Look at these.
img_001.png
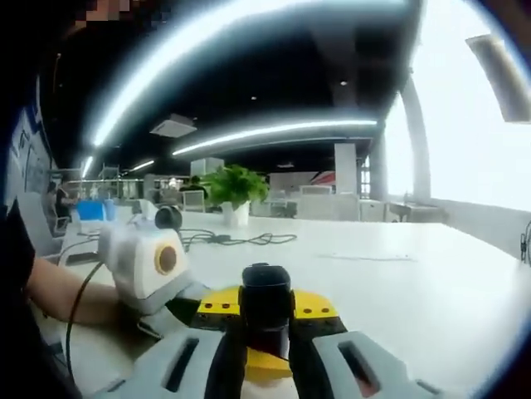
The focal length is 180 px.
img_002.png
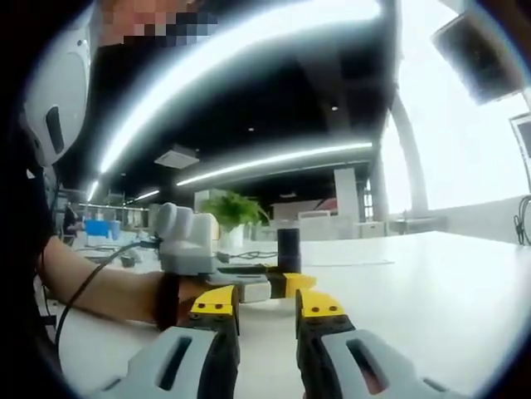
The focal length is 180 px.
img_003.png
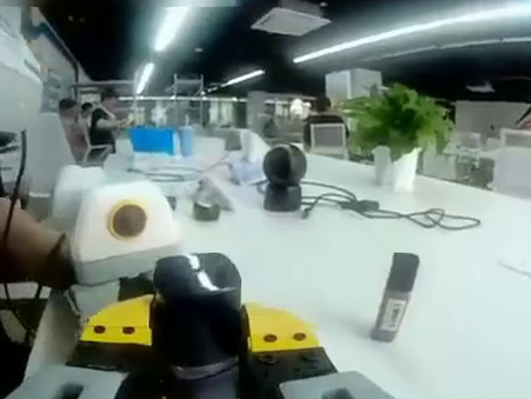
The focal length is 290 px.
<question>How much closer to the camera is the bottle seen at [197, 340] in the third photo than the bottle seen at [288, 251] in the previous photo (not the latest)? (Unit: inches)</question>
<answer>5.3 inches</answer>
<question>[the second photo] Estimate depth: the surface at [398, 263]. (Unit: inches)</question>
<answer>about 14.0 inches</answer>
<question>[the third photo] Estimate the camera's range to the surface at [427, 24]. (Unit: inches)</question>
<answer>about 118.5 inches</answer>
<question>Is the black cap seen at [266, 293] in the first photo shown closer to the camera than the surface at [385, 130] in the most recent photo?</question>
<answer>yes</answer>
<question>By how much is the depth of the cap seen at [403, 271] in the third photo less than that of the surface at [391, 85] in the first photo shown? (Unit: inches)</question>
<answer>67.6 inches</answer>
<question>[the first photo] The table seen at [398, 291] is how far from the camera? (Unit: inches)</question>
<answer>about 8.8 inches</answer>
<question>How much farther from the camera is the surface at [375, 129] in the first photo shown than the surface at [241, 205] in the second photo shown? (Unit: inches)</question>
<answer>105.8 inches</answer>
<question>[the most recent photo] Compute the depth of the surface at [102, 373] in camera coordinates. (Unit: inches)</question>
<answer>about 2.2 inches</answer>
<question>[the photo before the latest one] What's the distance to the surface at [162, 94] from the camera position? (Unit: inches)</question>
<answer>about 72.0 inches</answer>
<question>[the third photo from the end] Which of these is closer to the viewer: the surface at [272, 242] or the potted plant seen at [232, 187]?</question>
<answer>the surface at [272, 242]</answer>
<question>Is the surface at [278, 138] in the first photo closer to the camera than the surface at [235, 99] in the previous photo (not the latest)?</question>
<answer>no</answer>
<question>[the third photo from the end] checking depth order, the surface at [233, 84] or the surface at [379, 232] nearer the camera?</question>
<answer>the surface at [379, 232]</answer>
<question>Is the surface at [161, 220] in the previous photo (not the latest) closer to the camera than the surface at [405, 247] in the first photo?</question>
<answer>yes</answer>
